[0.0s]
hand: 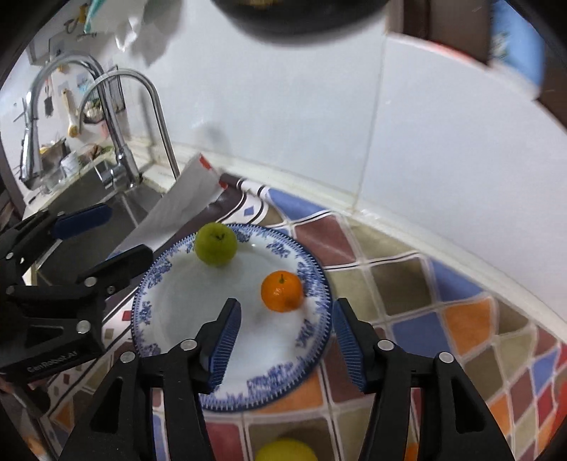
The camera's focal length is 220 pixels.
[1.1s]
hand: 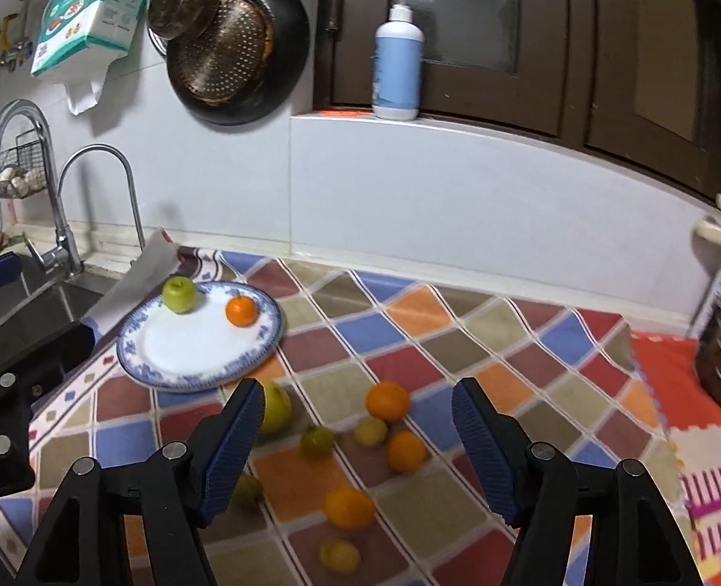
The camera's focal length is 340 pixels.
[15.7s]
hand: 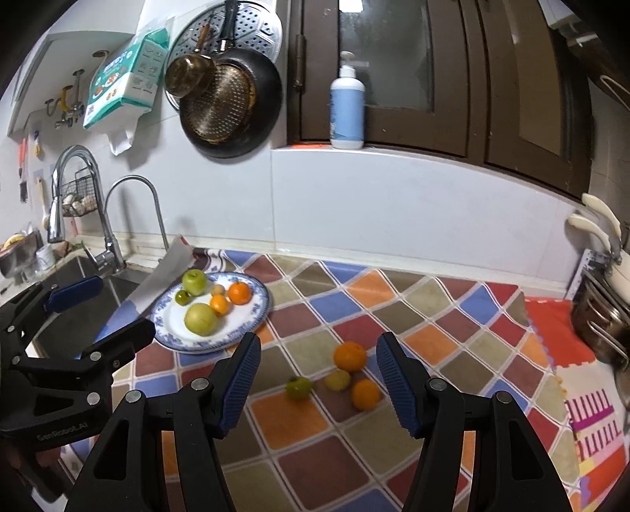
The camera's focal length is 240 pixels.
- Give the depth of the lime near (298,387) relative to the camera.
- 24.5 cm
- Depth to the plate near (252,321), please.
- 35.2 cm
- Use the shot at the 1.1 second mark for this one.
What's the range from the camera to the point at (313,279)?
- 48.2 cm
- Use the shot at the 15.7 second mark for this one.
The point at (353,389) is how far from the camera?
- 24.5 cm
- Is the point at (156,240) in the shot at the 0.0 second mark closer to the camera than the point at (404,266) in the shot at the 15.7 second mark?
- yep
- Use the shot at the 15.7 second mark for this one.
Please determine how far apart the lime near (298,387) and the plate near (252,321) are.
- 14.2 cm
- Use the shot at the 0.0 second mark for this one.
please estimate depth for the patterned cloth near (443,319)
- 19.6 cm
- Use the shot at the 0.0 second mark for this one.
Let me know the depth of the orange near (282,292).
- 19.5 cm
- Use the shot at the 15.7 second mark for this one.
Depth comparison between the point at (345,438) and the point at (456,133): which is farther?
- the point at (456,133)
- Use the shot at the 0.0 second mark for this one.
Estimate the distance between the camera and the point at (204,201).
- 31.2 cm
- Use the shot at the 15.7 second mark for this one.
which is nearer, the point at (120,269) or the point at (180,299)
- the point at (180,299)
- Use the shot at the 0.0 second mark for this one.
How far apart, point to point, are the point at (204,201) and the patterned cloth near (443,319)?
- 36.3 cm
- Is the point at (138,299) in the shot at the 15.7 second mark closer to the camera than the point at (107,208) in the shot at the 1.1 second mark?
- yep
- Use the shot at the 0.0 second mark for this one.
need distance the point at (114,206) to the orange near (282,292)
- 45.4 cm
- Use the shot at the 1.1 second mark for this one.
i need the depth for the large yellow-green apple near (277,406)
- 27.2 cm
